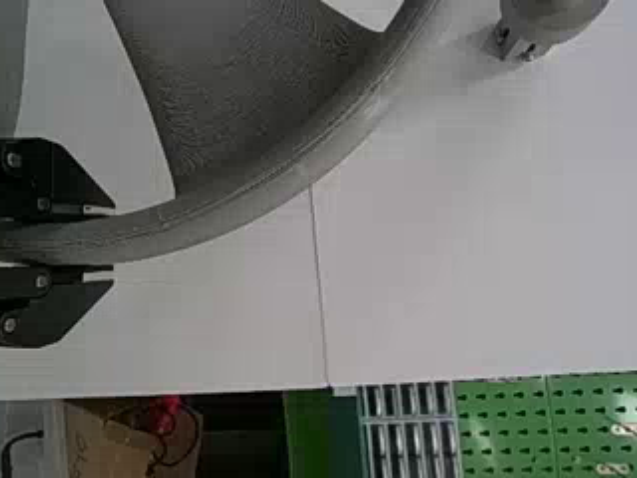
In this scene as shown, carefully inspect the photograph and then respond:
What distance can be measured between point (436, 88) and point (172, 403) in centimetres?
76.3

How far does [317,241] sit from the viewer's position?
0.395 metres

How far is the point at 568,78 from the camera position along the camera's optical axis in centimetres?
39.1

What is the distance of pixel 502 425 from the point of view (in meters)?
1.205

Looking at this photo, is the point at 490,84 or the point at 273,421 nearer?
the point at 490,84

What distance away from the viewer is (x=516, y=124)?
15.36 inches

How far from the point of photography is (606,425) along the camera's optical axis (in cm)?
118.7

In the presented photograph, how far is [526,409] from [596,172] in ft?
3.372

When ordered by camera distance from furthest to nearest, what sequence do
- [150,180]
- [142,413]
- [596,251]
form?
[142,413]
[150,180]
[596,251]

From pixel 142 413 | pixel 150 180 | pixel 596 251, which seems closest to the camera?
pixel 596 251

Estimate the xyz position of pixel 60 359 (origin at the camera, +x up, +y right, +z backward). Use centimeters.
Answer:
(-11.9, -25.5, -40.3)

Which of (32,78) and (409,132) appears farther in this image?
(32,78)

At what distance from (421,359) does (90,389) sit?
0.313m

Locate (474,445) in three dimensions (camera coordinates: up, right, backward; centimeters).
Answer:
(-56.9, 42.7, -120.5)

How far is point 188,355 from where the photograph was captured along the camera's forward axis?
0.395 metres

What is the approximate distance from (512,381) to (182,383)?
108.4 centimetres

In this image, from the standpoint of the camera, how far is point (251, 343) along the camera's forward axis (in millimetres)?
392

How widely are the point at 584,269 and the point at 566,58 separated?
0.185 metres

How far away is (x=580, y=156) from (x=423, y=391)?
0.822 metres

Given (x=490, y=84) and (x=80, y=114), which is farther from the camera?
(x=80, y=114)

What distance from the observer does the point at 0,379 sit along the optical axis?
0.406 metres

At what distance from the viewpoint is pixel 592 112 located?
0.387 metres

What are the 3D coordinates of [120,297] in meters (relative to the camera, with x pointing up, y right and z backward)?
(-0.058, -0.194, -0.405)
